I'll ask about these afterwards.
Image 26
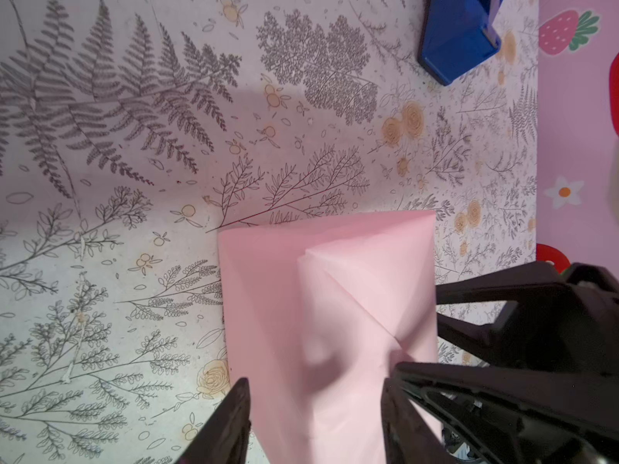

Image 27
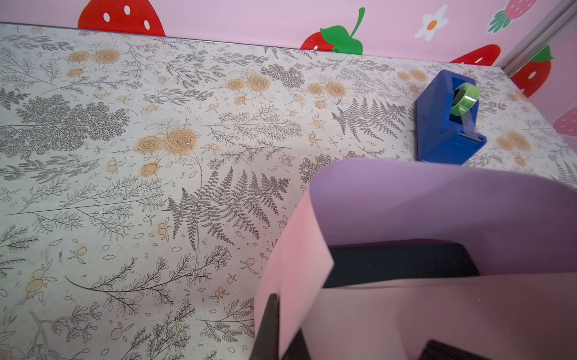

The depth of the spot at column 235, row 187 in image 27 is 0.270 m.
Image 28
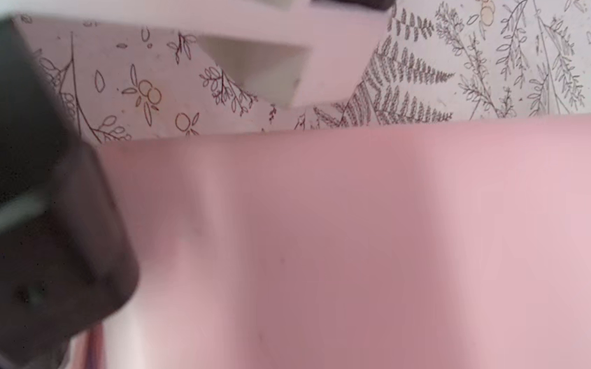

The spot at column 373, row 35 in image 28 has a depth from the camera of 0.101 m.
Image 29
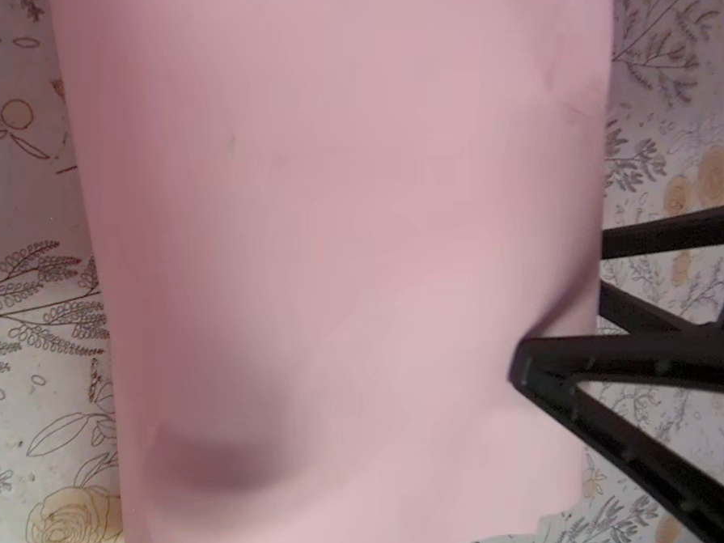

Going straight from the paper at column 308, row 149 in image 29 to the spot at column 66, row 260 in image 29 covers 0.095 m.
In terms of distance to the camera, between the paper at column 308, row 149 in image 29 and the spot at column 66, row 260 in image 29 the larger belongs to the spot at column 66, row 260 in image 29.
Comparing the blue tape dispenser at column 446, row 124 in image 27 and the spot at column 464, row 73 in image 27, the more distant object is the spot at column 464, row 73 in image 27.
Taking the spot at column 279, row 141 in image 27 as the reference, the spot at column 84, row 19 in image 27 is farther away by 0.072 m.
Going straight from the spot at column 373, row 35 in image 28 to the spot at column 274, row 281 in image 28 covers 0.051 m.
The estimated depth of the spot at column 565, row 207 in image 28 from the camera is 0.157 m.
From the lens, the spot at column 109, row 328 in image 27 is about 0.189 m away.
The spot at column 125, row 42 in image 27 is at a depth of 0.369 m.
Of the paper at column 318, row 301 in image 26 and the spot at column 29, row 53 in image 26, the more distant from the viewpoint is the spot at column 29, row 53 in image 26.
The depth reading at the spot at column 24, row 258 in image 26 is 0.149 m.
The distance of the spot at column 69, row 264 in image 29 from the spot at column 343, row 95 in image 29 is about 0.102 m.
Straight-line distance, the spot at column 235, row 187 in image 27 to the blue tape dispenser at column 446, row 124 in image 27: 0.320 m.
